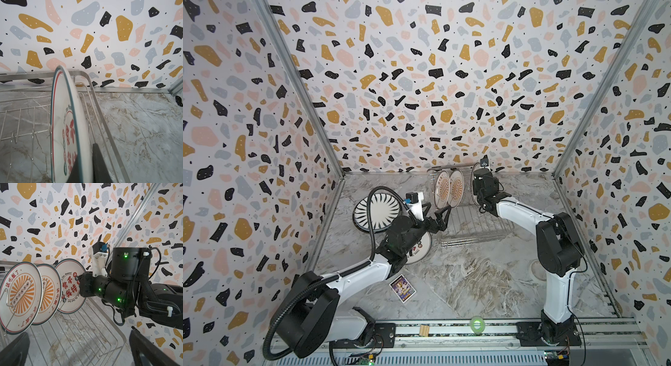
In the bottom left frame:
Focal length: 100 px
Input: Along the approach axis only, how far from the fingertips to the red-character plate at (70,286)?
a) 735 mm
b) 459 mm
c) 286 mm
d) 1177 mm
Output: c
Input: The red-character plate at (70,286): left or right of the hand?
a) left
b) right
Output: a
